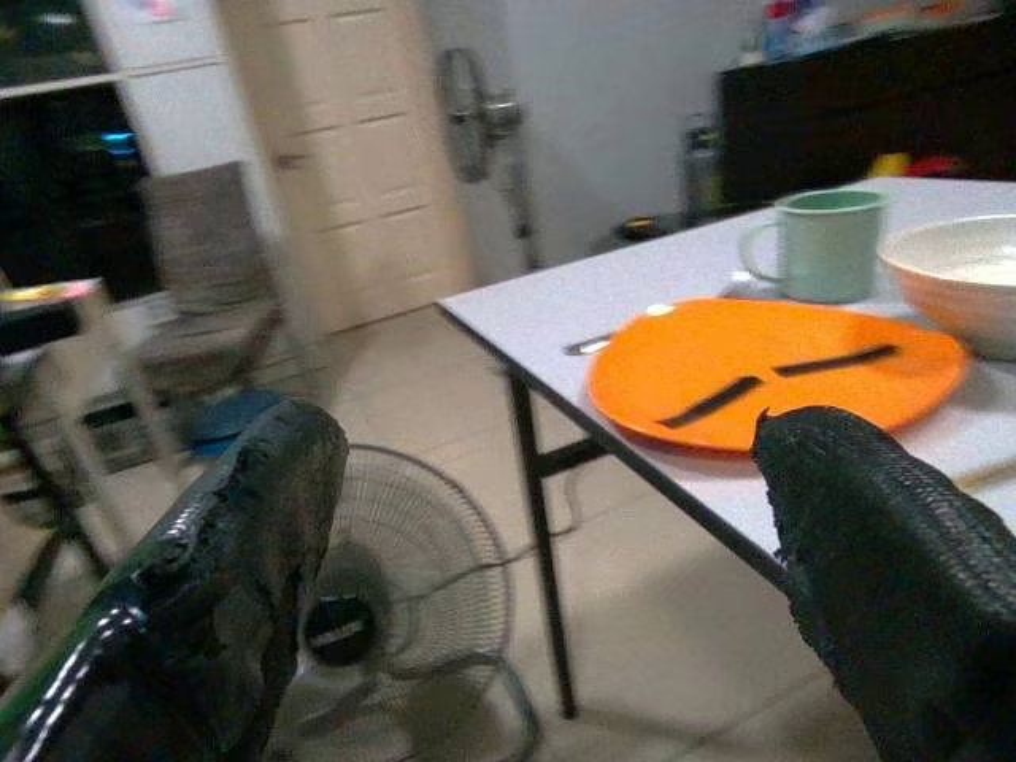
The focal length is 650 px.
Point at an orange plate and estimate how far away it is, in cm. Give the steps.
Location: (908, 384)
Opposite edges: (591, 368), (956, 387)
Apparent size = √((956 − 591)² + (387 − 368)²) = 365 px
True size ≈ 21.9 cm
Distance from the camera = focal length × true size / apparent size = 650 × 21.9 / 365 = 39.0 cm
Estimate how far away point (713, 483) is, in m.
0.34
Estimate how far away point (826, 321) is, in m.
0.47
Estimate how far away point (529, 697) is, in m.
1.04
